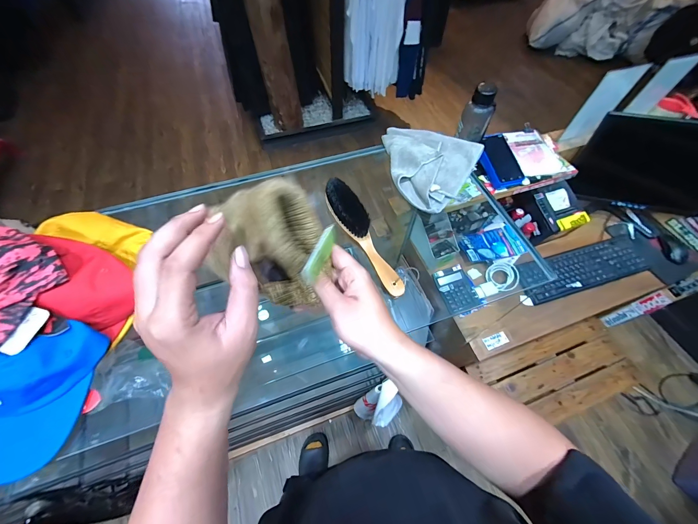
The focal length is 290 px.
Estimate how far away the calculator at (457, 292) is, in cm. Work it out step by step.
Opposite edges: (447, 268), (469, 311)
Actual span across the line of sight ≈ 14.8 cm
Apparent span = √((469 − 447)² + (311 − 268)²) = 48 px
Distance = focal length × actual span ÷ apparent span = 290 × 14.8 ÷ 48 = 89.4 cm
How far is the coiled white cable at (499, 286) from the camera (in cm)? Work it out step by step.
Opposite edges: (477, 286), (517, 286)
Actual span across the line of sight ≈ 12.5 cm
Apparent span = 517 − 477 = 40 px
Distance = focal length × actual span ÷ apparent span = 290 × 12.5 ÷ 40 = 90.6 cm
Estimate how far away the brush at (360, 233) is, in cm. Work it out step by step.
Opposite edges: (328, 180), (403, 294)
Actual span across the line of sight ≈ 22.8 cm
Apparent span = √((403 − 328)² + (294 − 180)²) = 136 px
Distance = focal length × actual span ÷ apparent span = 290 × 22.8 ÷ 136 = 48.6 cm
